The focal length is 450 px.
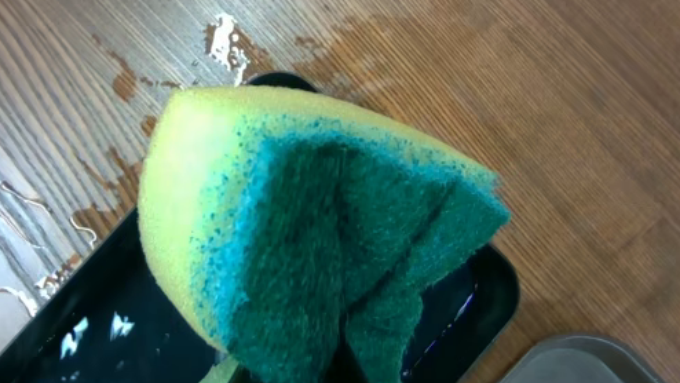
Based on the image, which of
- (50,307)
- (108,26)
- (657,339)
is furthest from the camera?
(657,339)

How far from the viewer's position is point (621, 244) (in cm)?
29.5

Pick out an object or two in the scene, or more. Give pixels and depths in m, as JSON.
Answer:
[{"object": "small black tray", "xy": [68, 365], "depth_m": 0.247}]

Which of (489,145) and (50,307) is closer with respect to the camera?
(50,307)

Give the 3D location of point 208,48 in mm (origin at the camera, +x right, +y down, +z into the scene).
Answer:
(-82, -88, 270)

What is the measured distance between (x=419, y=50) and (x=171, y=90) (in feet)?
0.514

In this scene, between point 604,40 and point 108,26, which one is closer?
point 108,26

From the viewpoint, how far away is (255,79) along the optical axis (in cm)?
26.5

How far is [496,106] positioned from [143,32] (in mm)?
226

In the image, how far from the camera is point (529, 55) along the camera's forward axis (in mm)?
295

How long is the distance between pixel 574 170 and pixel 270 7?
21.8cm

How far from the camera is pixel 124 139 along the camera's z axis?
260mm

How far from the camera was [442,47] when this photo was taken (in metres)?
0.289

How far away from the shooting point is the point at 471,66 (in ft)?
0.952

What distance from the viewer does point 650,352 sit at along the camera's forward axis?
293 mm

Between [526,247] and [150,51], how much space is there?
262mm

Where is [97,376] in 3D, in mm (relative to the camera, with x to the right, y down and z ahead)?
(-142, 108, 249)

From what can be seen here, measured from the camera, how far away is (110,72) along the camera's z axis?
0.262 m
